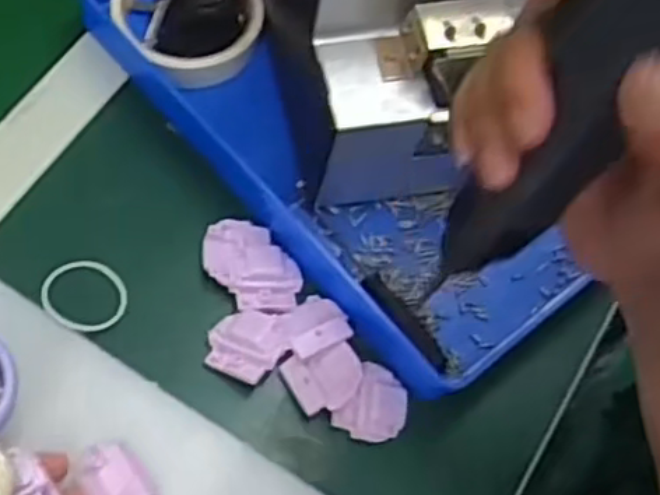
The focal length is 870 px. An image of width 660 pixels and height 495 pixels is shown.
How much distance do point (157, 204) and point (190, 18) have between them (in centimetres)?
11.4

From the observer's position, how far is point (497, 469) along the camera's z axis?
44.2 cm

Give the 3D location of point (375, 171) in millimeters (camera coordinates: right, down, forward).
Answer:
(23, -41, 486)

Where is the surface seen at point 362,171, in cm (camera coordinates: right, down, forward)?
(1.6, -4.1, 48.5)

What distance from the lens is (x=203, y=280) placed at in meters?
0.455

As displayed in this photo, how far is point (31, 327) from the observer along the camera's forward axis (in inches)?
16.56

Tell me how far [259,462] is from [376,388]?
0.071m

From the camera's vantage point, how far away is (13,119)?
0.481 metres

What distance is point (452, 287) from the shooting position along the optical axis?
47.7cm

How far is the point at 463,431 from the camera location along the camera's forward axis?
0.448 metres

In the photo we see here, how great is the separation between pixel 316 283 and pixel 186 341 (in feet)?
0.246

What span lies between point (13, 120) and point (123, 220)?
92mm

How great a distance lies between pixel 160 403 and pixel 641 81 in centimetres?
26.6

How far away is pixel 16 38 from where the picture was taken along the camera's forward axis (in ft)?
2.333

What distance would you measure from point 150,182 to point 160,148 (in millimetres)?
23

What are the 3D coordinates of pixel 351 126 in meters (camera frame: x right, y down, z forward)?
(0.008, -0.056, 0.414)

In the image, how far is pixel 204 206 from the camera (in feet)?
1.563

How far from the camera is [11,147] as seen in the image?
0.472 metres
